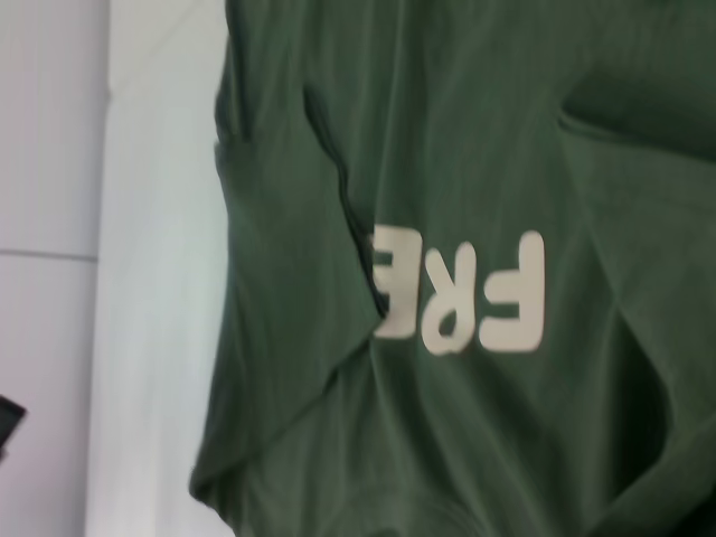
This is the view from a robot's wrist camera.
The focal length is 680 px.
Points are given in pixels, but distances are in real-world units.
Q1. Length of the straight line joining pixel x=452, y=162 and pixel x=528, y=377? Reply in plain English.
A1. Pixel x=452, y=162 and pixel x=528, y=377 sit about 103 mm from each other.

Q2. Estimate the distance from the camera to pixel x=389, y=187. Reply in plain English.
A2. Pixel x=389, y=187 appears at a camera distance of 331 mm.

Q3. Depth of pixel x=245, y=455 from the viewer? Reply in plain English.
A3. Pixel x=245, y=455 has a depth from the camera of 449 mm.

Q4. From pixel x=389, y=187, how far is pixel x=609, y=257? Reply in plain English.
A4. The 3D distance between pixel x=389, y=187 and pixel x=609, y=257 comes to 127 mm.

Q5. which one closer to camera, pixel x=609, y=257 or pixel x=452, y=162? Reply in plain English.
A5. Looking at pixel x=609, y=257 and pixel x=452, y=162, what sits nearer the lens is pixel x=609, y=257.

Q6. What's the depth to pixel x=625, y=242? Reply in plain English.
A6. The depth of pixel x=625, y=242 is 227 mm.

